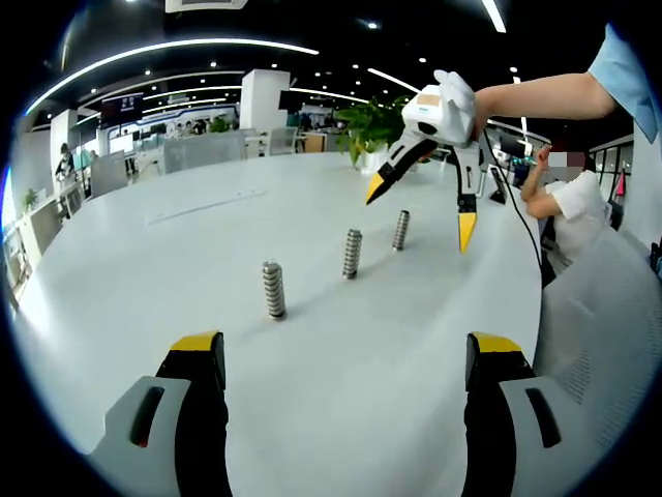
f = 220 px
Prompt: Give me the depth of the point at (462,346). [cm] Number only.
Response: 16.4

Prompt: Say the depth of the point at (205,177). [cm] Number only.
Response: 64.2

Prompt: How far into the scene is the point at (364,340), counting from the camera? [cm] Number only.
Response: 17.3

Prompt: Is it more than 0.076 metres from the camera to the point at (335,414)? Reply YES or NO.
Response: YES

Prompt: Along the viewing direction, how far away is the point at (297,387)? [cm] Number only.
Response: 13.0

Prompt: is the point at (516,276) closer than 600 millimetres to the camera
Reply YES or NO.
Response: YES

